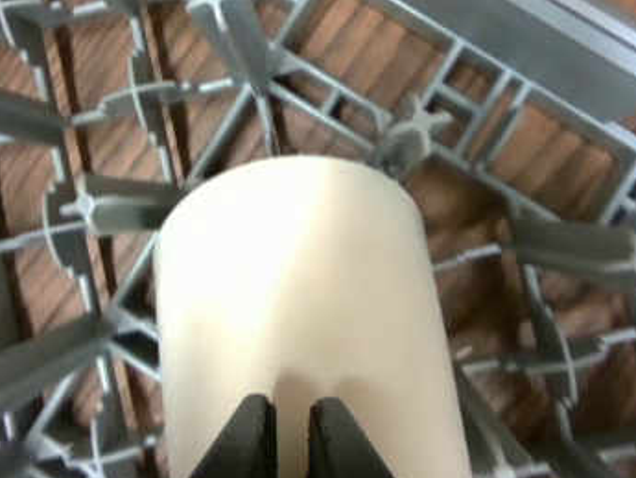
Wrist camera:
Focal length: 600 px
Quick one: depth of pixel (179, 262)? Report lengths in cm.
Answer: 13.2 cm
Compute the depth of pixel (270, 141) in camera coordinates. Report lengths in cm.
Answer: 20.2 cm
Find the real distance, not the image one, between pixel (568, 168) and pixel (563, 316). Report lengths in cm.
Answer: 5.2 cm
Straight-line distance, pixel (83, 56) to pixel (598, 333)? Report lengths in cm.
Answer: 20.5 cm
Measure the straight-line distance from pixel (70, 157) to pixel (270, 141). Report lengths in cm.
Answer: 7.2 cm
Judge whether pixel (598, 333) lies more than 30 cm away from the camera. Reply YES or NO.
Answer: NO
